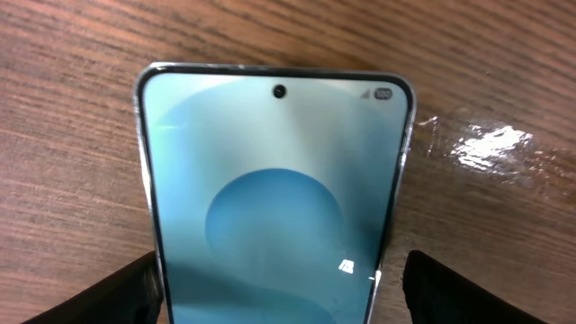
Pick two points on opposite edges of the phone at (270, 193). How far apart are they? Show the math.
Real span ≈ 7.2 cm
Endpoints: (147, 193), (396, 193)
Apparent span = 396 - 147 = 249 px
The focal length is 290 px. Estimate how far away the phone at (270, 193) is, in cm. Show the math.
Distance = focal length × real span / apparent span = 290 × 7.2 / 249 = 8.4 cm
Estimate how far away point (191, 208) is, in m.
0.083
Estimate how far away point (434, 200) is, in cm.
9.7
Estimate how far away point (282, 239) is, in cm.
8.8
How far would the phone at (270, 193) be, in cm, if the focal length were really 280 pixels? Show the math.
Distance = focal length × real span / apparent span = 280 × 7.2 / 249 = 8.1 cm
